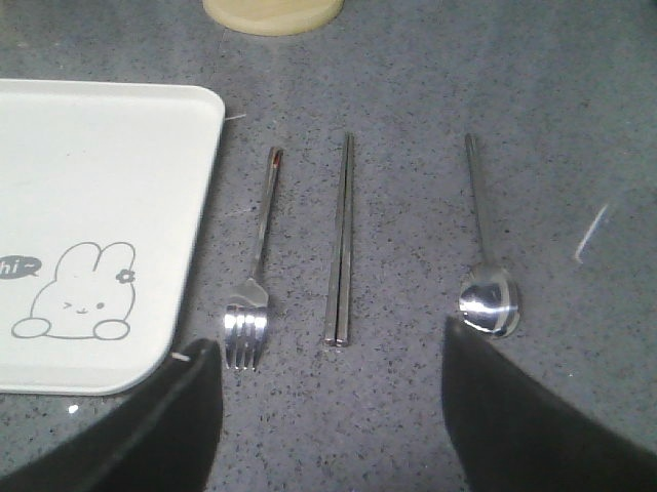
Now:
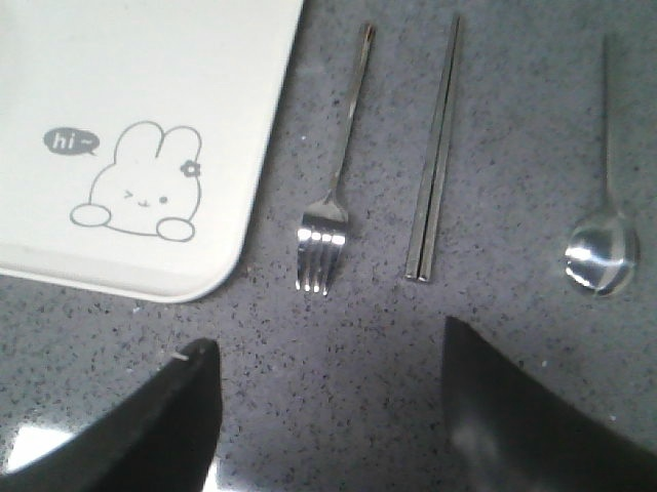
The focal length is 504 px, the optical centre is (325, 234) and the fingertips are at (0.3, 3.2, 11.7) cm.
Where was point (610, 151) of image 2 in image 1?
[482, 220]
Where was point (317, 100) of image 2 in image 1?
[237, 209]
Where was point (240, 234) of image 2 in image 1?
[171, 325]
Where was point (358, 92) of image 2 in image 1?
[271, 198]
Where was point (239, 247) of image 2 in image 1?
[170, 337]
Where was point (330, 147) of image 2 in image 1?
[251, 243]
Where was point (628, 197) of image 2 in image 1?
[505, 253]
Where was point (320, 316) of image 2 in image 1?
[251, 389]
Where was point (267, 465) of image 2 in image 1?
out of view
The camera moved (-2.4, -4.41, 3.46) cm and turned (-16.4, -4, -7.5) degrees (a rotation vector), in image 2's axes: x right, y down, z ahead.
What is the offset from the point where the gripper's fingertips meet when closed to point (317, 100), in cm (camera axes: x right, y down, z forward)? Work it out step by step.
In image 1: (237, 209)
Lens distortion: small
Corrected for the turn = (237, 209) rotated by (16.4, 4, 7.5) degrees = (283, 50)
Shift in y = 50 - 100 = -50 px
Pixels from centre = 50 - 234 = -184 px
Depth = (focal length × move down - pixels from centre × move ahead) / shift = (504 × (-4.41) - (-184) × 3.46) / (-50) = (-2222.64 - (-636.64)) / (-50) = -1586 / (-50) = 31.7 cm
Right of the camera = (x - centre x) × depth / focal length = (317 - 325) × 31.7 / 504 = -0.5 cm
Down from the camera = (y - centre y) × depth / focal length = (100 - 234) × 31.7 / 504 = -8.4 cm
From the fingertips = (right, down, depth) - fingertips = (-0.5, -8.4, 31.7) - (0.3, 3.2, 11.7) = (-0.8, -11.6, 20.0) cm
Would the fingertips close on that exact spot? no
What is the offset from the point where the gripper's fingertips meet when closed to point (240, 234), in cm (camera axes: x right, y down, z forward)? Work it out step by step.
In image 1: (171, 325)
Lens distortion: small
Corrected for the turn = (171, 325) rotated by (16.4, 4, 7.5) degrees = (209, 161)
Shift in y = 161 - 234 = -73 px
Pixels from centre = 161 - 234 = -73 px
Depth = (focal length × move down - pixels from centre × move ahead) / shift = (504 × (-4.41) - (-73) × 3.46) / (-73) = (-2222.64 - (-252.58)) / (-73) = -1970.06 / (-73) = 27.0 cm
Right of the camera = (x - centre x) × depth / focal length = (240 - 325) × 27.0 / 504 = -4.6 cm
Down from the camera = (y - centre y) × depth / focal length = (234 - 234) × 27.0 / 504 = 0.0 cm
From the fingertips = (right, down, depth) - fingertips = (-4.6, 0.0, 27.0) - (0.3, 3.2, 11.7) = (-4.9, -3.2, 15.3) cm
Would the fingertips close on that exact spot? no
